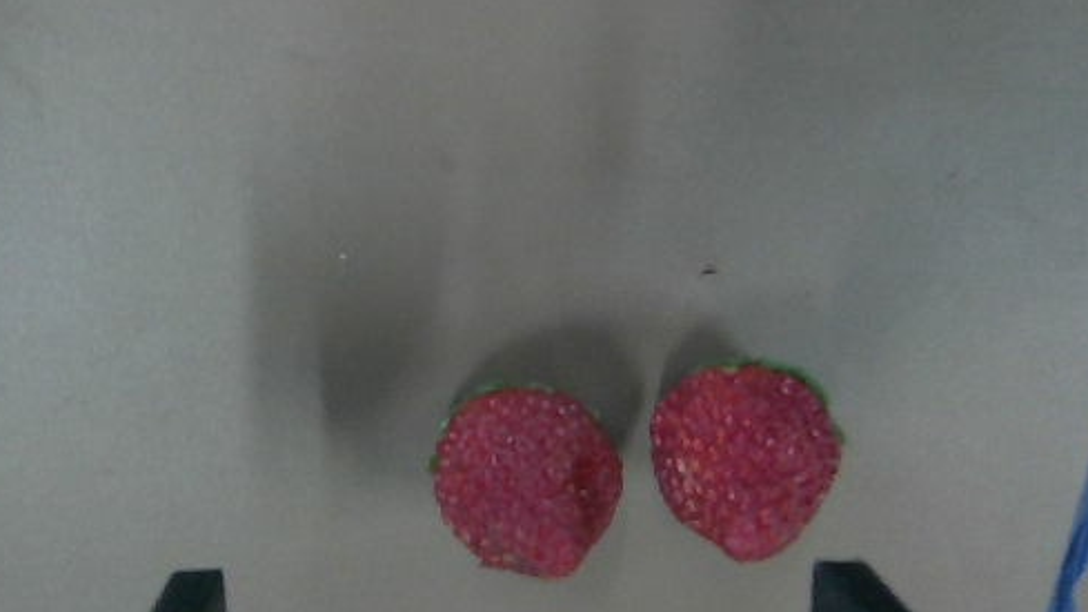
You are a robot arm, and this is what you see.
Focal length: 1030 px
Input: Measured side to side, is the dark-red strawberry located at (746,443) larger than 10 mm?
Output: yes
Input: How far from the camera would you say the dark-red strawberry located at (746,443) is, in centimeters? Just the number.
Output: 16.6
